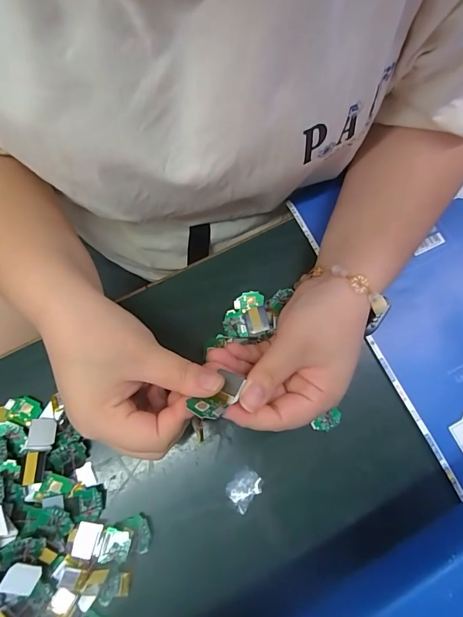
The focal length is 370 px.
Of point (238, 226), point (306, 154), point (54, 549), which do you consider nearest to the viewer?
point (306, 154)

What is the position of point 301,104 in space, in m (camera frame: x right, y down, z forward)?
(0.042, -0.120, 0.213)

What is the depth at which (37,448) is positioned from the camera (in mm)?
287

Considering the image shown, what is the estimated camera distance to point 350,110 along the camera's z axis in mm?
231

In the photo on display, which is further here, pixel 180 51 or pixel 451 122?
pixel 451 122

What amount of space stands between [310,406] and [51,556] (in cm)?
21.3

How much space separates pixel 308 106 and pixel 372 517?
296 millimetres

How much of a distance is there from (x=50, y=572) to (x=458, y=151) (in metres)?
0.442

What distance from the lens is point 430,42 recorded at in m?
0.215

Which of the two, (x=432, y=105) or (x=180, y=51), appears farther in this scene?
(x=432, y=105)

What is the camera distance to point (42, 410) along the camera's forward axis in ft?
1.001

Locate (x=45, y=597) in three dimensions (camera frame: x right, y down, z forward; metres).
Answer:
(-0.127, 0.199, 0.265)

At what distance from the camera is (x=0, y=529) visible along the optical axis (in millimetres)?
265

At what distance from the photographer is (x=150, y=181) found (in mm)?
251

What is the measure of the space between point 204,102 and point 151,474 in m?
0.267

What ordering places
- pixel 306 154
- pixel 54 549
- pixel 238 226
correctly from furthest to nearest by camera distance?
pixel 238 226 → pixel 54 549 → pixel 306 154

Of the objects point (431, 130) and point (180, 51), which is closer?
point (180, 51)

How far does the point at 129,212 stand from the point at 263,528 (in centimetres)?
26.8

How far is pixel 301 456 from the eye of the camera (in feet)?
0.961

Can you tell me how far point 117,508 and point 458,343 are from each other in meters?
0.311

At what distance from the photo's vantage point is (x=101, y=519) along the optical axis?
0.282 metres

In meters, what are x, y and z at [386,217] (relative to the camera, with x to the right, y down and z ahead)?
(0.116, -0.068, 0.266)

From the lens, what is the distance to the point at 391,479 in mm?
289
